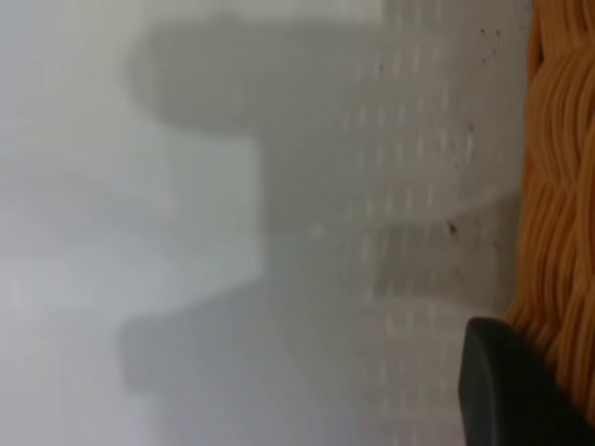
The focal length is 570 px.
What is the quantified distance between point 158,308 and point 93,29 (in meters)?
0.08

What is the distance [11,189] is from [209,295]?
0.212ft

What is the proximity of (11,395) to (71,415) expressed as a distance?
0.02 meters

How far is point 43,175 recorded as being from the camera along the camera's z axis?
16.2cm

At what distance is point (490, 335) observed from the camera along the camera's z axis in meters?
0.12

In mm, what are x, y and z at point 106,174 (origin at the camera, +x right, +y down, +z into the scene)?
(-56, -16, 161)

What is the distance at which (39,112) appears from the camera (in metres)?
0.16

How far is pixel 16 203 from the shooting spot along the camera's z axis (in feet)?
0.55

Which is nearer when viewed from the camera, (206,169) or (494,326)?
(494,326)

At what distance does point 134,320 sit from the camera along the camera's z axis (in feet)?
0.55

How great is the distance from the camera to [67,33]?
0.521 feet

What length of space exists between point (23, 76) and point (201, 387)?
10.3 centimetres

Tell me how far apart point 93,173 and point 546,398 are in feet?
0.42

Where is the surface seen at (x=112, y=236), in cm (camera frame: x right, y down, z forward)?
(-5.5, 0.2, 16.4)

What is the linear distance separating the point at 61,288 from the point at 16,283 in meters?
0.01

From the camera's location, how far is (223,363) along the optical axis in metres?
0.17

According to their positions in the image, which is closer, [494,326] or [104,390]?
[494,326]

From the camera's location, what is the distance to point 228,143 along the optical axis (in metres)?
0.16

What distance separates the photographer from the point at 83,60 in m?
0.16

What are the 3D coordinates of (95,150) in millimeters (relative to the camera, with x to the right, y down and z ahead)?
(-58, -22, 160)
